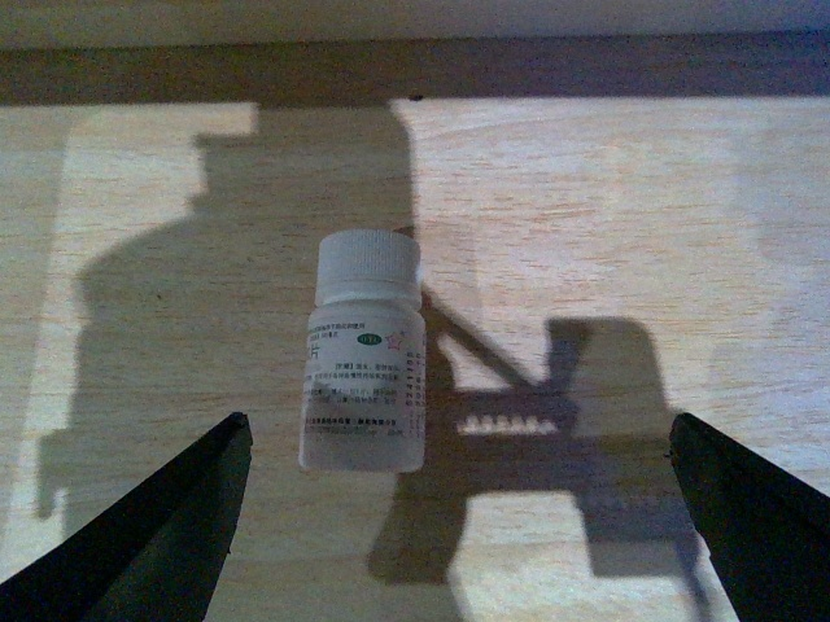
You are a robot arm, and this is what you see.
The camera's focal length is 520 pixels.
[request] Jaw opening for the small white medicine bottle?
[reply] 2.8 centimeters.
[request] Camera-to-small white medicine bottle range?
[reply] 11.8 centimeters.
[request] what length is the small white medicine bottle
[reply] 5.6 centimeters.
